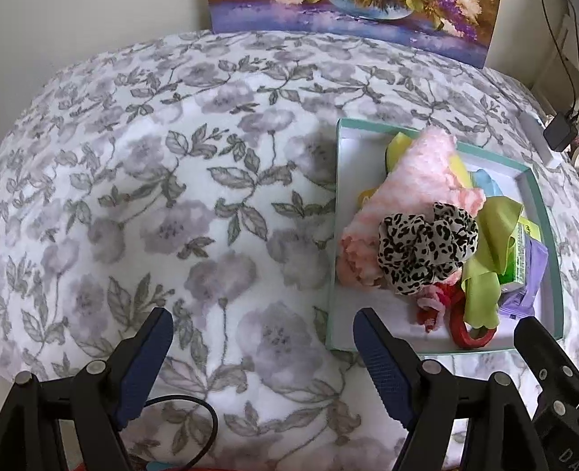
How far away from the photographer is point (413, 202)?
19.4 cm

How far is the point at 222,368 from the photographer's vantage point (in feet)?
0.66

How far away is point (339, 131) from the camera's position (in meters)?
0.27

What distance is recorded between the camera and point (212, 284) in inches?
9.09

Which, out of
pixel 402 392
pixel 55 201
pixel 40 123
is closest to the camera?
pixel 402 392

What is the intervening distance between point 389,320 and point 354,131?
7.94 inches

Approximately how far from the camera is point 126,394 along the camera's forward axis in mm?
61

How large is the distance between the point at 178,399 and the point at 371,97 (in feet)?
1.37

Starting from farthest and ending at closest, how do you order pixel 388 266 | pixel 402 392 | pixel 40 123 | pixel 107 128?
pixel 40 123, pixel 107 128, pixel 388 266, pixel 402 392

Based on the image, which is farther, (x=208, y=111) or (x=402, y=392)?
(x=208, y=111)

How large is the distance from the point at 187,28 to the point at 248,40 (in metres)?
0.19

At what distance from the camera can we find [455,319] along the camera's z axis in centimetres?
20.7

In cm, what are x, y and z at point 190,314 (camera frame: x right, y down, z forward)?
(-8.4, 6.8, 21.9)

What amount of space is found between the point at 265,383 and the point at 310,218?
152mm

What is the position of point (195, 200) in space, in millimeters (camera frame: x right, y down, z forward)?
(-95, -36, 267)

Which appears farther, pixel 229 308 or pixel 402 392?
pixel 229 308

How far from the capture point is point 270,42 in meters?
0.41

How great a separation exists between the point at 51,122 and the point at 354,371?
24.47 inches

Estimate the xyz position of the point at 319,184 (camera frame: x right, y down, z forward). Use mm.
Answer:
(31, -52, 275)

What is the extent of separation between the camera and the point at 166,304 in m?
0.22

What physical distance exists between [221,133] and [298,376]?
10.77 inches

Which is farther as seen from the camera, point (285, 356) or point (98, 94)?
point (98, 94)

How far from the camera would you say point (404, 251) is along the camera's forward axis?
175mm
